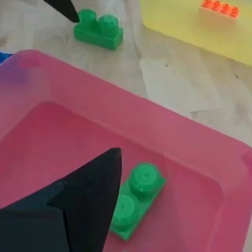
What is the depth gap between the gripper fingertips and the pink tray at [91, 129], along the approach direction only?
about 15.9 cm

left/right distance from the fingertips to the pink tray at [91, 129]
left by 8.9 cm

